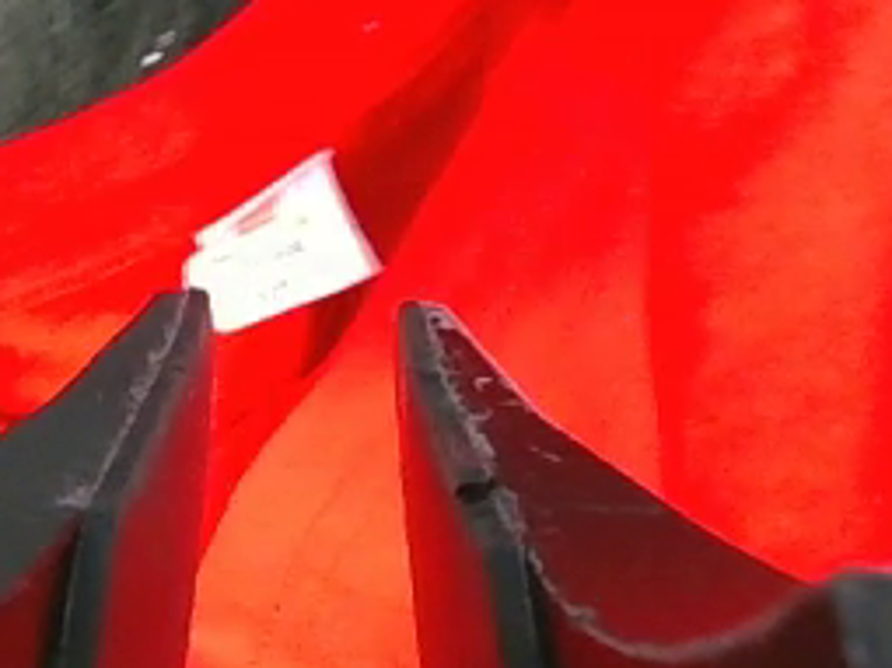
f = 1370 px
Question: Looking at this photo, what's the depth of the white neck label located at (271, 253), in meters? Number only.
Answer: 0.210

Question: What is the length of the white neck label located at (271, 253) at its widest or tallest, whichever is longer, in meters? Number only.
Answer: 0.028

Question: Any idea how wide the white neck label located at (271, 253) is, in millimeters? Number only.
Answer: 18

